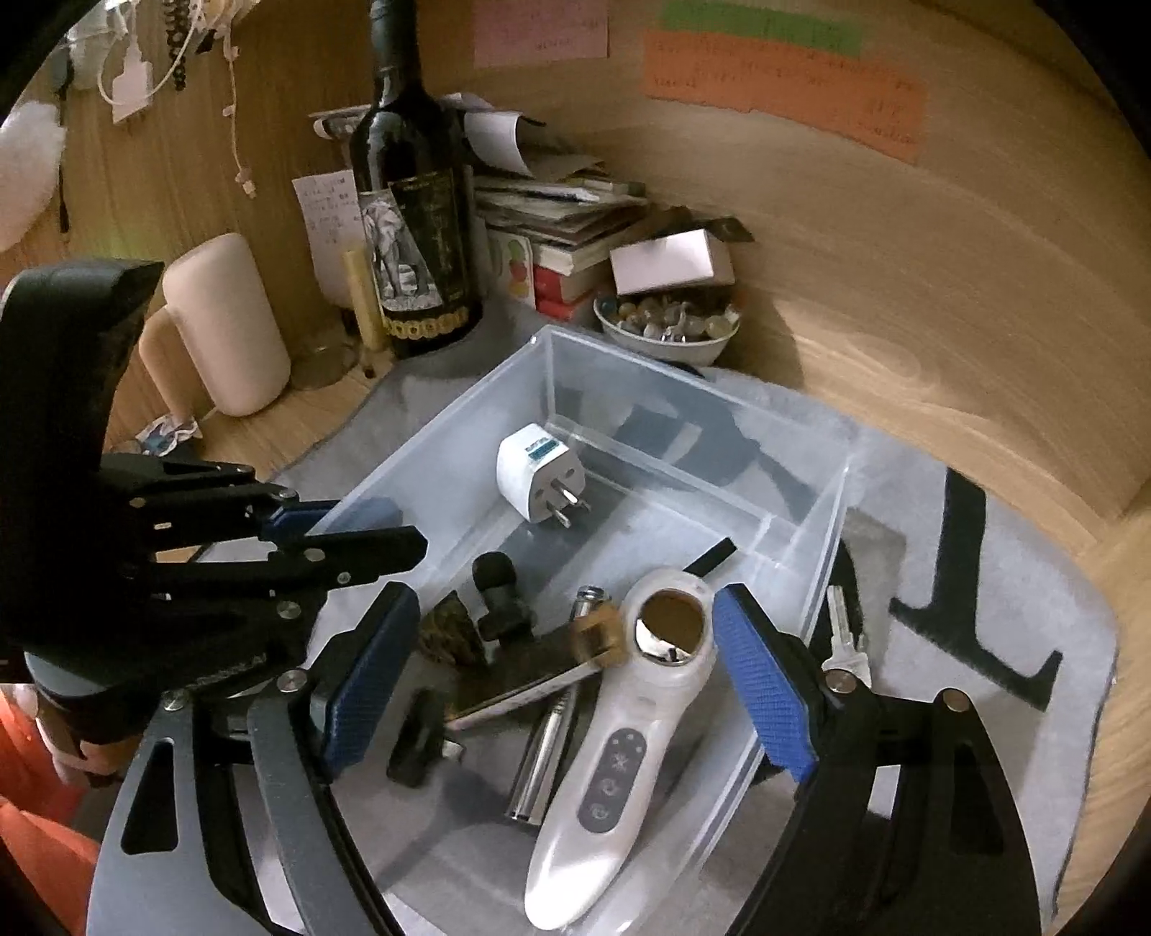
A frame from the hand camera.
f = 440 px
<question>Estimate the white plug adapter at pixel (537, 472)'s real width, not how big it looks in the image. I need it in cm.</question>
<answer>The physical width of the white plug adapter at pixel (537, 472) comes out to 4.8 cm.</answer>
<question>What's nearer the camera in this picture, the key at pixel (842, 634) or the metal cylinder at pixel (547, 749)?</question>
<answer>Of the key at pixel (842, 634) and the metal cylinder at pixel (547, 749), the camera is closer to the metal cylinder.</answer>
